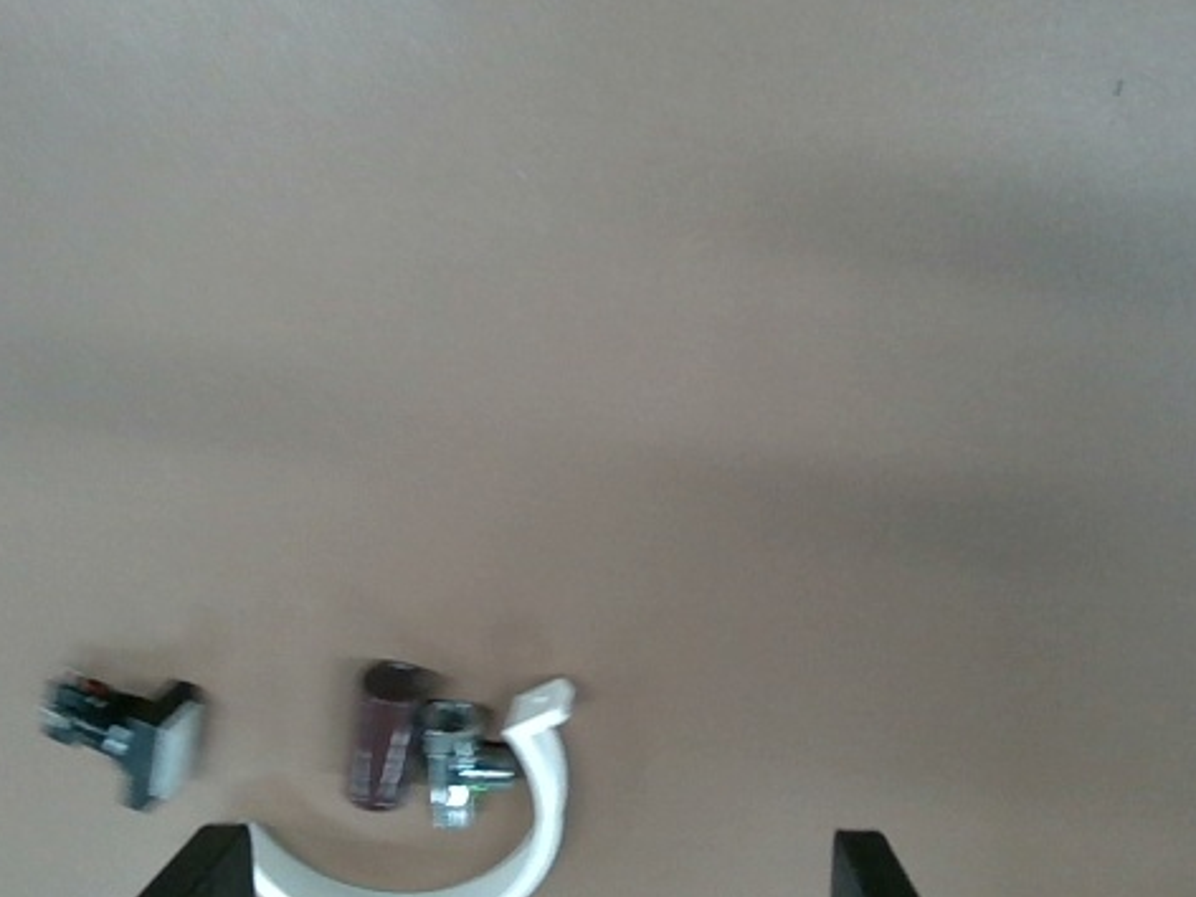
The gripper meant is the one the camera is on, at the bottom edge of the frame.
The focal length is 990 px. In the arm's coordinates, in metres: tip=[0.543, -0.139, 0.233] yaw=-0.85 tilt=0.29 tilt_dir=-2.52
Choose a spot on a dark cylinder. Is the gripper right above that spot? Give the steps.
Dark cylinder: pixel (381, 738)
Where the gripper would land: (591, 450)
Offset right in the picture: about -0.091 m
Offset up in the picture: about -0.120 m
Picture right, in the arm's axes = (cos(yaw), sin(yaw)) = (cos(-0.85), sin(-0.85)) = (0.660, -0.751)
Picture up, in the arm's axes = (-sin(yaw), cos(yaw)) = (0.751, 0.660)
Move = offset right * picture right + offset up * picture up = -0.091 * (0.660, -0.751) + (-0.120) * (0.751, 0.660) = (-0.150, -0.011) m
Goal = tip + move = (0.543, -0.139) + (-0.150, -0.011) = (0.393, -0.150) m
Length of the move = sqrt((-0.150)^2 + (-0.011)^2) = 0.150 m
Lined up (within 0.02 m)? 0.150 >= 0.02, so no
